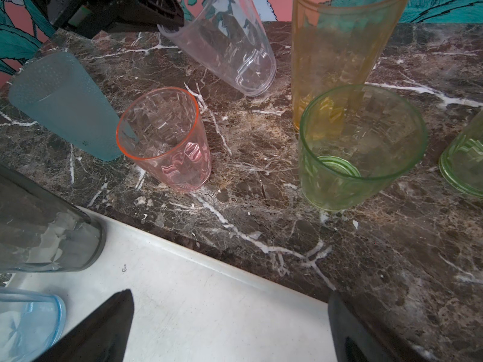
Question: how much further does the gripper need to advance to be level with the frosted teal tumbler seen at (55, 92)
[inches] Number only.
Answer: 6.5

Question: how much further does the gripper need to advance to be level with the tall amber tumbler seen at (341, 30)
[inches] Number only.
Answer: 4.5

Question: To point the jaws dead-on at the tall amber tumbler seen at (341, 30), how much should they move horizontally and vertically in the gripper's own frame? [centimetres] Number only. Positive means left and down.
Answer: (-8.3, -11.6)

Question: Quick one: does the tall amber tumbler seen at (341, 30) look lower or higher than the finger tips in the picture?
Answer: higher

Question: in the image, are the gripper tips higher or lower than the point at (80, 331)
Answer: higher

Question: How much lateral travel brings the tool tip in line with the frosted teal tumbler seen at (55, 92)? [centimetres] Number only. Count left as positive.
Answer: 17.3

